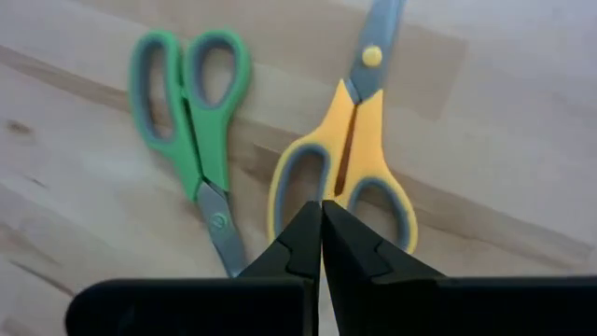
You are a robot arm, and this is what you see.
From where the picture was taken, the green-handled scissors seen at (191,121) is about 17 centimetres away.
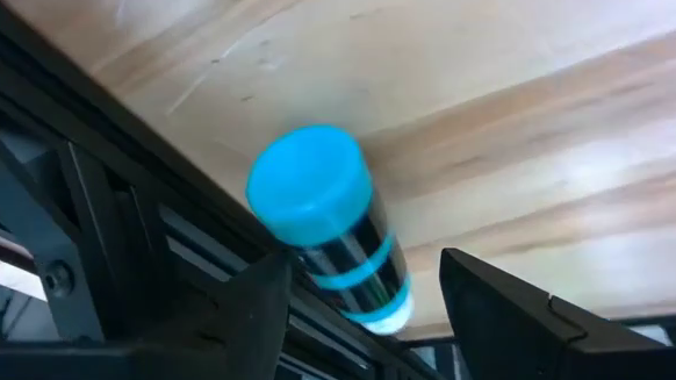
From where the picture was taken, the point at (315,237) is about 9 centimetres away.
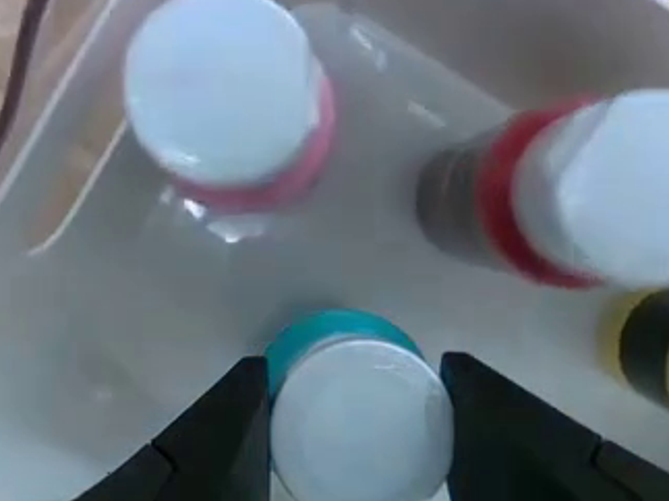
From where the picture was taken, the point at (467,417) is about 9 centimetres away.
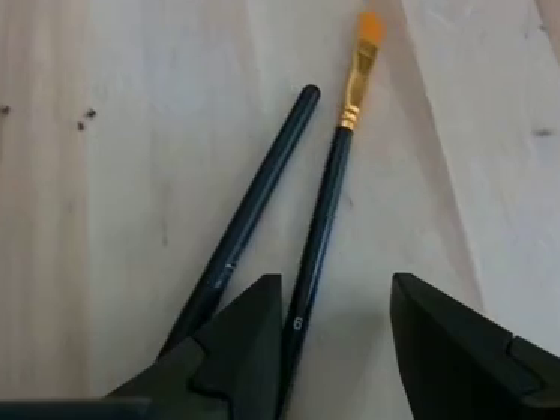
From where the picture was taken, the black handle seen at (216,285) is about 11 centimetres away.
